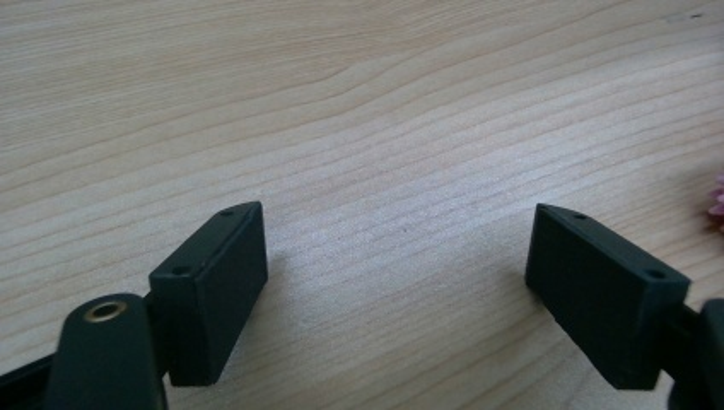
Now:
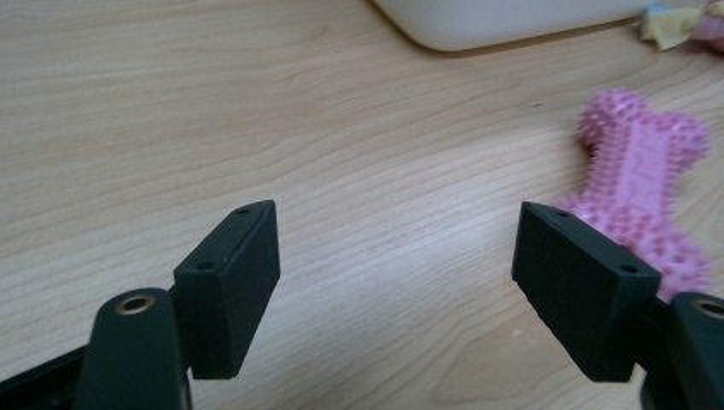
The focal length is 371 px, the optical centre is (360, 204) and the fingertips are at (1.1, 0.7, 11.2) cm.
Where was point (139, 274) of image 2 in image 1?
[184, 225]
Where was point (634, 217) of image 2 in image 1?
out of view
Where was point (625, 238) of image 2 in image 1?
out of view
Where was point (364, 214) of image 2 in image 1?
[460, 159]
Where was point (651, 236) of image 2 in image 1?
out of view
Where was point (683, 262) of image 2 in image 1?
out of view
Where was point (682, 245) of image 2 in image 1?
out of view
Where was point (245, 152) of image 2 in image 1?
[307, 79]
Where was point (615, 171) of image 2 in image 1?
out of view
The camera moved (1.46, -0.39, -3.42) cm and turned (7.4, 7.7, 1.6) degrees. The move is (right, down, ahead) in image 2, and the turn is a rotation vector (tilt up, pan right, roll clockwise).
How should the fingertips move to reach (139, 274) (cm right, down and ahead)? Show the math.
Same point in image 1: (184, 225)
Lens distortion: small
Corrected for the turn = (184, 225) rotated by (-7.4, -7.7, -1.6) degrees = (116, 284)
Parallax in x = 116 − 139 = -23 px
Pixels from centre = 116 − 360 = -244 px
Depth = (focal length × move right − pixels from centre × move ahead) / parallax = (371 × 1.46 − (-244) × (-3.42)) / (-23) = (541.66 − 834.48) / (-23) = -292.82 / (-23) = 12.7 cm
Right of the camera = (x − centre x) × depth / focal length = (139 − 360) × 12.7 / 371 = -7.6 cm
Down from the camera = (y − centre y) × depth / focal length = (274 − 204) × 12.7 / 371 = 2.4 cm
From the fingertips = (right, down, depth) − fingertips = (-7.6, 2.4, 12.7) − (1.1, 0.7, 11.2) = (-8.7, 1.7, 1.5) cm
Between the fingers? no
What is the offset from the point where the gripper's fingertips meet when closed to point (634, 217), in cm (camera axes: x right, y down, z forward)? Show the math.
Same point in image 1: out of view, so can't triangulate
Estimated depth ≈ 13.7 cm
Right of the camera = (x − centre x) × depth / focal length = (634 − 360) × 13.7 / 371 = 10.1 cm
Down from the camera = (y − centre y) × depth / focal length = (217 − 204) × 13.7 / 371 = 0.5 cm
From the fingertips = (right, down, depth) − fingertips = (10.1, 0.5, 13.7) − (1.1, 0.7, 11.2) = (9.0, -0.2, 2.5) cm
Between the fingers? no
